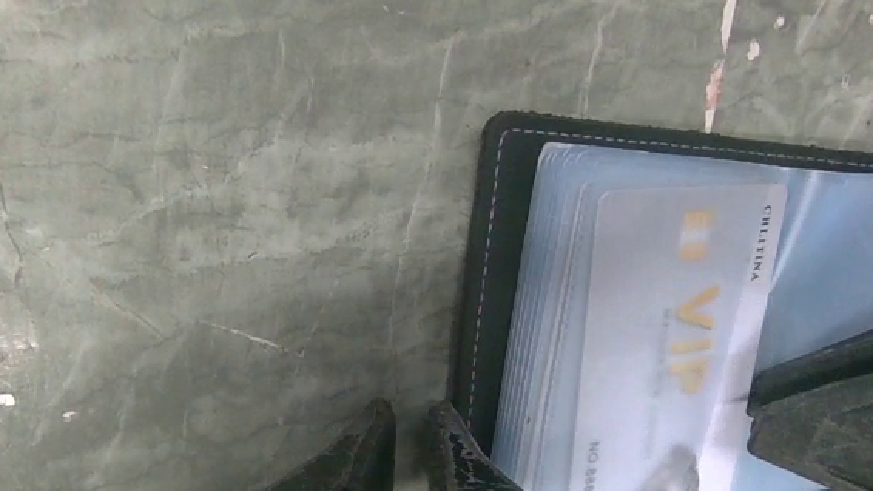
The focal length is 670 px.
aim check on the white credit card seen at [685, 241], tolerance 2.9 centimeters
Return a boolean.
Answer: false
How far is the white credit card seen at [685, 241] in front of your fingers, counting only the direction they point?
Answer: 2.9 centimeters
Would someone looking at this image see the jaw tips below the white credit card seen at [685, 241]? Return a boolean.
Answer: true
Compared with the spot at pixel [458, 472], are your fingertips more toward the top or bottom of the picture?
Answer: top
